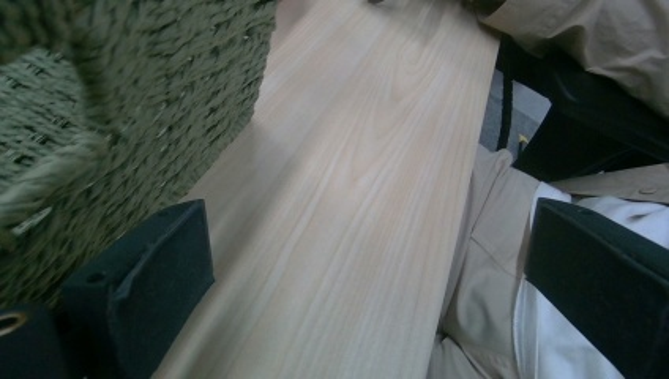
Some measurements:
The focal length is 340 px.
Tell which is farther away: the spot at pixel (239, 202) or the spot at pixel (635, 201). the spot at pixel (635, 201)
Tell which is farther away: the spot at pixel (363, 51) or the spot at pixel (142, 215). the spot at pixel (363, 51)
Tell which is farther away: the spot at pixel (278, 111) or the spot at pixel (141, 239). the spot at pixel (278, 111)
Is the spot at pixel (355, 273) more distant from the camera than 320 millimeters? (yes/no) no
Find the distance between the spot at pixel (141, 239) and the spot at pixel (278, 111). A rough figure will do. 144 millimeters
